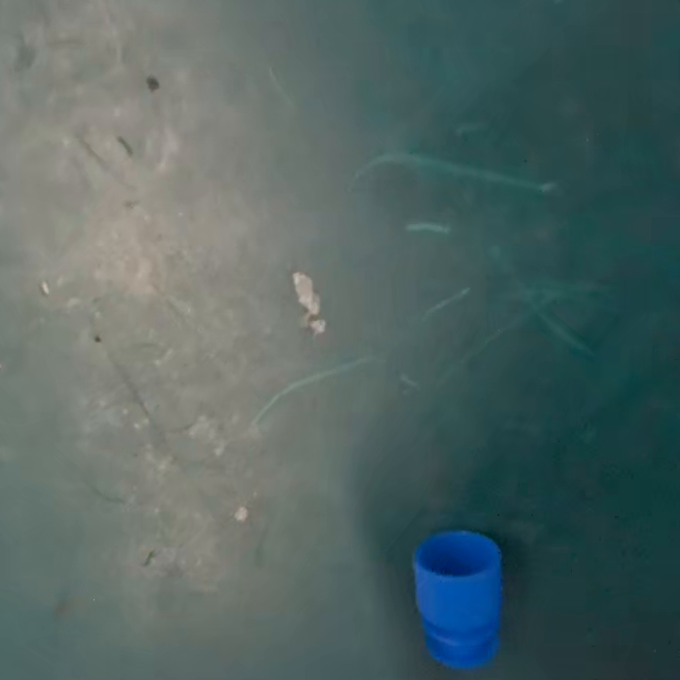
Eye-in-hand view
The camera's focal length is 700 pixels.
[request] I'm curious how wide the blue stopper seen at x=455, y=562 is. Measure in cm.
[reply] 1.5cm
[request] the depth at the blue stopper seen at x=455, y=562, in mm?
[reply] 126mm
